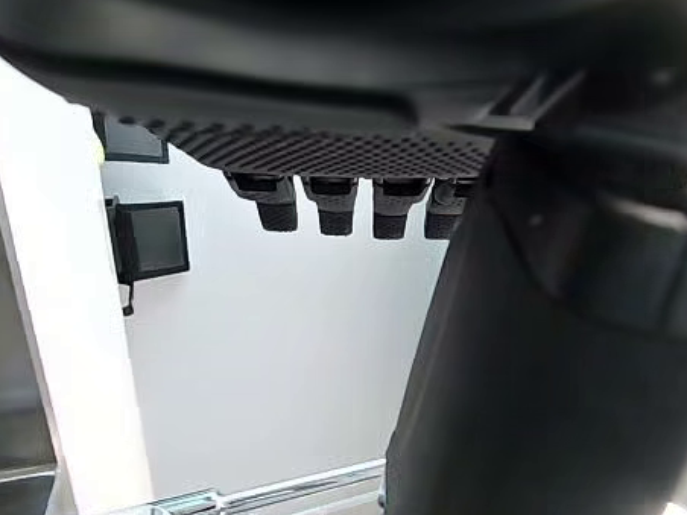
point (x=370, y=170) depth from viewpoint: 0.094 metres
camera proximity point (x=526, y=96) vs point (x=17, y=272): point (x=526, y=96)
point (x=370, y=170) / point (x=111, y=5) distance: 0.057 metres
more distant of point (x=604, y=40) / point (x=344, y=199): point (x=344, y=199)
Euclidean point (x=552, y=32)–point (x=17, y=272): 0.426 metres
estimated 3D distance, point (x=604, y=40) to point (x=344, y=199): 0.091 metres
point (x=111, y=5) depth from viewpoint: 0.043 metres
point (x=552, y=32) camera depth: 0.043 metres
